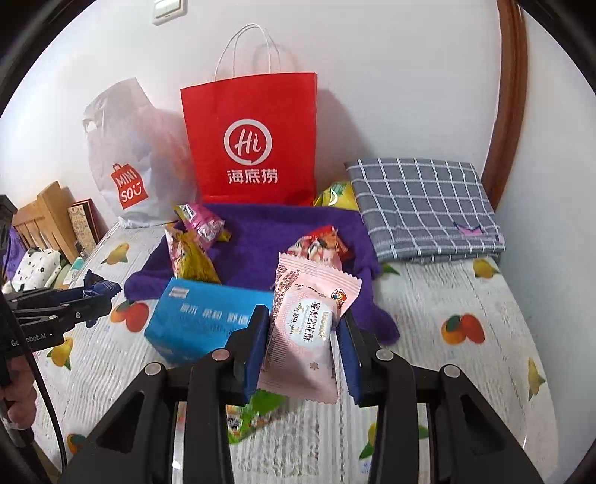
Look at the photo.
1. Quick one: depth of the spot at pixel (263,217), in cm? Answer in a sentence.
Measured from the camera, the spot at pixel (263,217) is 42.0 cm away.
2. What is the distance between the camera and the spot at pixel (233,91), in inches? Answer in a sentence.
The estimated depth of the spot at pixel (233,91) from the camera is 11.1 in.
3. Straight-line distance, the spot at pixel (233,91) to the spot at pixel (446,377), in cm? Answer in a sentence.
Going straight from the spot at pixel (233,91) to the spot at pixel (446,377) covers 40.4 cm.
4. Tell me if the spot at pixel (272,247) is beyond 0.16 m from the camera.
Yes
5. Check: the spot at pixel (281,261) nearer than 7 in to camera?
Yes
